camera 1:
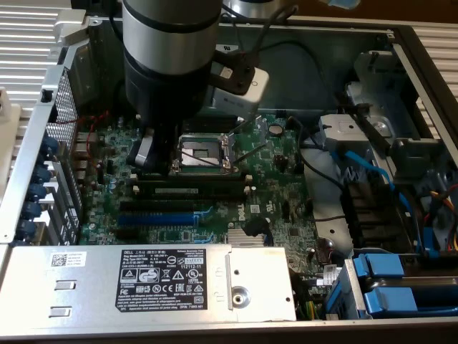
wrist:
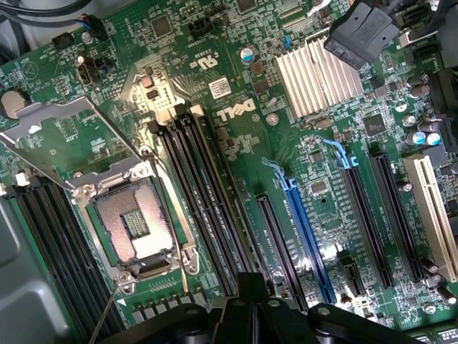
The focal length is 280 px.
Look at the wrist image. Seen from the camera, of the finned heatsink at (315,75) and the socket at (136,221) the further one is the socket.
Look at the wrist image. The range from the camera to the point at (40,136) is 0.211 m.
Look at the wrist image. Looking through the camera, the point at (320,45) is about 0.175 m away.
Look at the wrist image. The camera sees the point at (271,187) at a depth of 0.201 m.
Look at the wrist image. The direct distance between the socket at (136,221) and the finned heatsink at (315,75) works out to 0.163 m.
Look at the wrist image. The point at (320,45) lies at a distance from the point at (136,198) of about 0.163 m.
